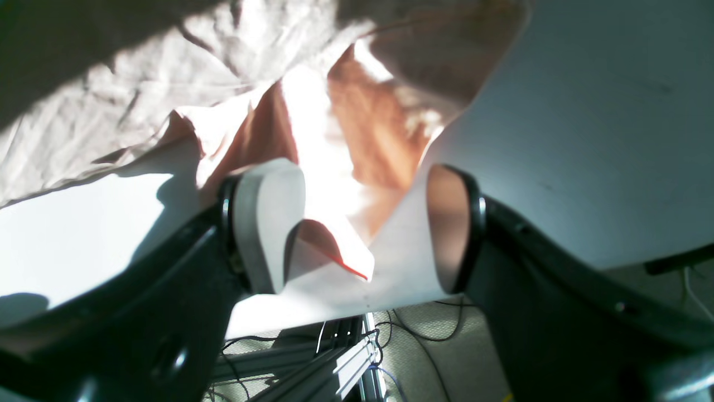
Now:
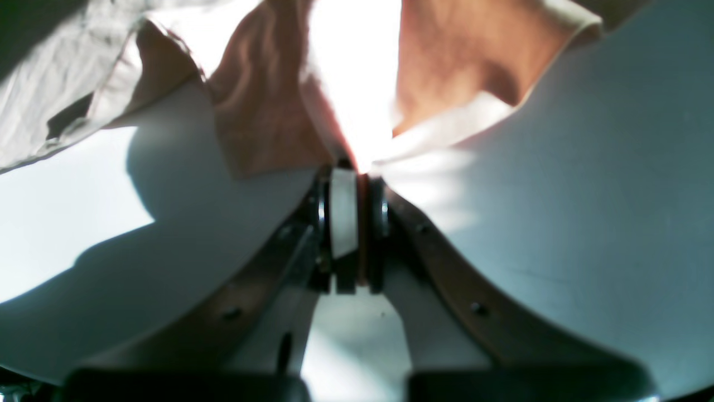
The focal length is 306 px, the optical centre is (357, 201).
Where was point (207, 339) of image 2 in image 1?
on the gripper
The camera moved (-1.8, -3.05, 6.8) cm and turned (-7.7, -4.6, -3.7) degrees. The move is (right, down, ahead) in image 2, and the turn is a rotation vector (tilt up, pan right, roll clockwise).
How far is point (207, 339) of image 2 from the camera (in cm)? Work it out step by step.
Match in image 1: it moves with the camera, so can't triangulate
Depth by eye ≈ 5.2 cm
